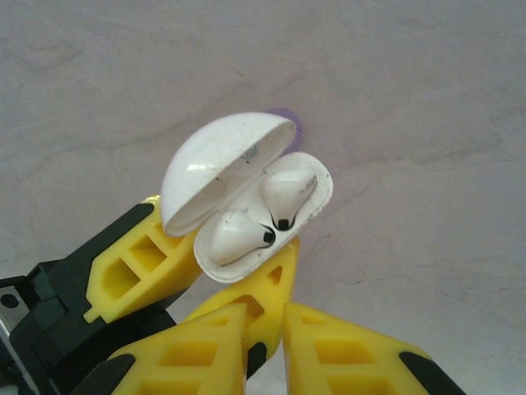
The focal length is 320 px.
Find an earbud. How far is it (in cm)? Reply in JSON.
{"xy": [285, 189], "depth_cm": 9.0}
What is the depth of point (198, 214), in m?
0.094
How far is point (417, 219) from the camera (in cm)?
32.6
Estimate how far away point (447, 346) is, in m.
0.312
